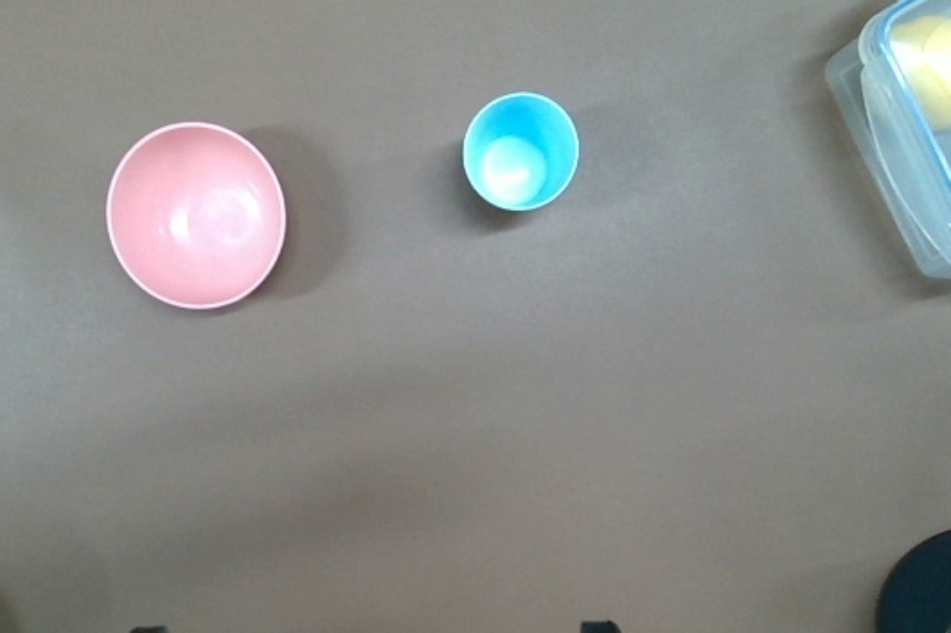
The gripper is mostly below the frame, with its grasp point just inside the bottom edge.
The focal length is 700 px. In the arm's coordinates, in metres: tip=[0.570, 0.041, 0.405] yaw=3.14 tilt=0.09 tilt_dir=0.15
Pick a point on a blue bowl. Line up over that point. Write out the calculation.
Blue bowl: pixel (522, 142)
Where the gripper would land: (451, 387)
Error right in the picture ≈ 0.056 m
Error up in the picture ≈ 0.189 m
Picture right, in the arm's axes = (cos(yaw), sin(yaw)) = (cos(3.14), sin(3.14)) = (-1.000, 0.002)
Picture up, in the arm's axes = (-sin(yaw), cos(yaw)) = (-0.002, -1.000)
Move = error right × picture right + error up × picture up = 0.056 × (-1.000, 0.002) + 0.189 × (-0.002, -1.000) = (-0.056, -0.189) m
Goal = tip + move = (0.570, 0.041) + (-0.056, -0.189) = (0.514, -0.148) m
Length of the move = √((-0.056)² + (-0.189)²) = 0.197 m
Lined up before moving (within 0.02 m)? 0.197 ≥ 0.02, so no
